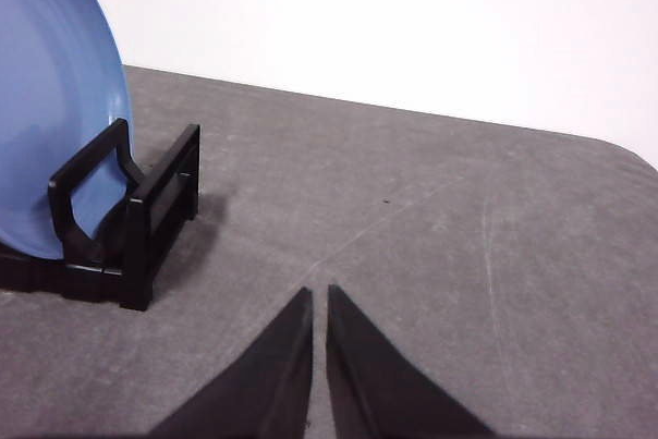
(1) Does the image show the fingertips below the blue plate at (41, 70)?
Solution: Yes.
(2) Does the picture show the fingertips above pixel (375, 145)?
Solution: No.
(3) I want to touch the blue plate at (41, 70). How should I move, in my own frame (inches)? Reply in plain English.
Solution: Along the gripper's own axes, the blue plate is offset from the fingertips by 7.2 inches left, 1.0 inches up and 9.1 inches forward.
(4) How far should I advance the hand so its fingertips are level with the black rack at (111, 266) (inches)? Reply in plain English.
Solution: Ignoring sideways offset, the black rack at (111, 266) is ahead of the fingertips along the gripper's axis by 6.3 inches.
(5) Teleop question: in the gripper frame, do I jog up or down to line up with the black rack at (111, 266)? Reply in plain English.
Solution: In the end effector's frame, pointing straight at the black rack at (111, 266) requires the gripper to move down.
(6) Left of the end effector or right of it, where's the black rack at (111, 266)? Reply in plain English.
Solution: The black rack at (111, 266) is positioned to the gripper's left.
